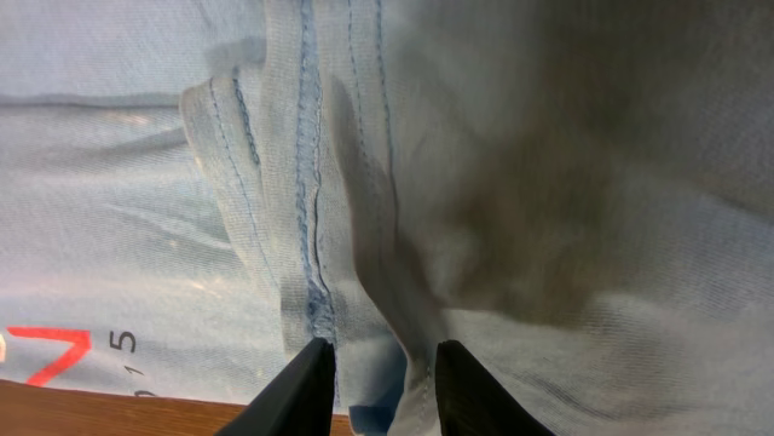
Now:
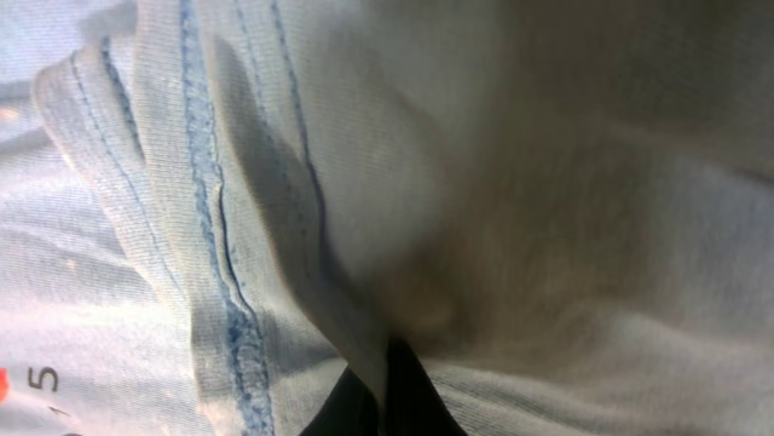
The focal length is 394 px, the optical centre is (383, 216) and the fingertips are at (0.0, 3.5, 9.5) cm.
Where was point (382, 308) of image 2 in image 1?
[432, 290]
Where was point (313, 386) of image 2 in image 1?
[371, 352]
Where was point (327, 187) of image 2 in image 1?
[403, 195]
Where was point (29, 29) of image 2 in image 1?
[164, 55]
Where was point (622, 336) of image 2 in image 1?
[627, 321]
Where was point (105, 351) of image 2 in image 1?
[181, 320]
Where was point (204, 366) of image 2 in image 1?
[290, 328]
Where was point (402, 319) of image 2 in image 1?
[447, 300]
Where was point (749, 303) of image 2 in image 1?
[729, 298]
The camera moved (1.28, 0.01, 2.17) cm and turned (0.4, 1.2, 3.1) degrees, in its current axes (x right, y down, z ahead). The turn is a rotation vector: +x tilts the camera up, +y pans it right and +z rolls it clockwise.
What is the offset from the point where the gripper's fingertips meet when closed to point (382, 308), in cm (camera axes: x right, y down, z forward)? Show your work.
Match in image 1: (432, 290)
Lens distortion: small
Without the rotation = (432, 290) rotated by (-0.4, -1.2, -3.1) degrees = (428, 290)
Shift in x = 428 - 382 = 46 px
Pixels from centre = 428 - 383 = 45 px
Depth = (focal length × move right - pixels from centre × move ahead) / shift = (394 × 1.28 - 45 × 2.17) / 46 = (504.32 - 97.65) / 46 = 406.67 / 46 = 8.8 cm
Right of the camera = (x - centre x) × depth / focal length = (382 - 383) × 8.8 / 394 = 0.0 cm
Down from the camera = (y - centre y) × depth / focal length = (308 - 216) × 8.8 / 394 = 2.1 cm
From the fingertips = (right, down, depth) - fingertips = (0.0, 2.1, 8.8) - (0.0, 3.5, 9.5) = (0.0, -1.4, -0.7) cm
Between the fingers? maybe
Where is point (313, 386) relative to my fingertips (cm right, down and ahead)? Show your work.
Match in image 1: (371, 352)
Lens distortion: small
Without the rotation = (371, 352) rotated by (-0.4, -1.2, -3.1) degrees = (370, 356)
Shift in x = 370 - 313 = 57 px
Pixels from centre = 370 - 383 = -13 px
Depth = (focal length × move right - pixels from centre × move ahead) / shift = (394 × 1.28 - (-13) × 2.17) / 57 = (504.32 - (-28.21)) / 57 = 532.53 / 57 = 9.3 cm
Right of the camera = (x - centre x) × depth / focal length = (313 - 383) × 9.3 / 394 = -1.7 cm
Down from the camera = (y - centre y) × depth / focal length = (386 - 216) × 9.3 / 394 = 4.0 cm
From the fingertips = (right, down, depth) - fingertips = (-1.7, 4.0, 9.3) - (0.0, 3.5, 9.5) = (-1.7, 0.5, -0.2) cm
Between the fingers? yes
